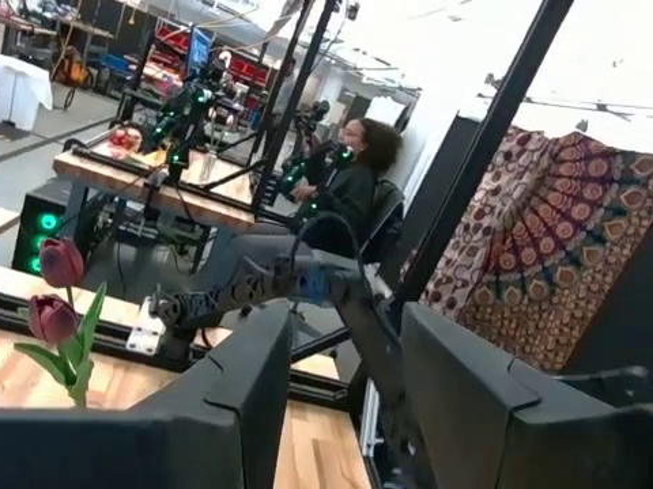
Could you estimate how far pixel (557, 204) is from the camera?
Around 263 cm.
Has pixel (596, 181) got more than 400 cm of space between it and the camera?
No.
For the log: distance between pixel (557, 204) and pixel (121, 260)?
I'd say 260 cm.
Tell me the distance between the camera and pixel (437, 31).
504 cm from the camera.
Tell me whether pixel (222, 171) is closer to the camera than pixel (121, 260).
Yes.
At what distance from the camera does pixel (593, 287) appear?
Around 235 cm.
